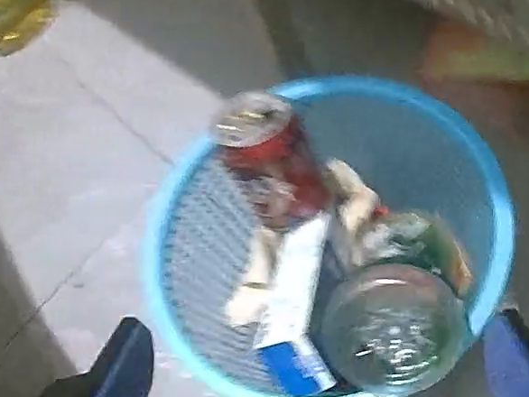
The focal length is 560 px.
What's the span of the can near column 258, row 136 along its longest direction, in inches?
Best guess, 4.1 inches.
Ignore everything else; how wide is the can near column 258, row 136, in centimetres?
About 6.0 centimetres across.
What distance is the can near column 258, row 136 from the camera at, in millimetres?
It's about 380 millimetres away.
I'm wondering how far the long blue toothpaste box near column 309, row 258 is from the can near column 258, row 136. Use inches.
3.6 inches
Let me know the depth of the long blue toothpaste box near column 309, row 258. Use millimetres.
It's roughly 379 millimetres from the lens.
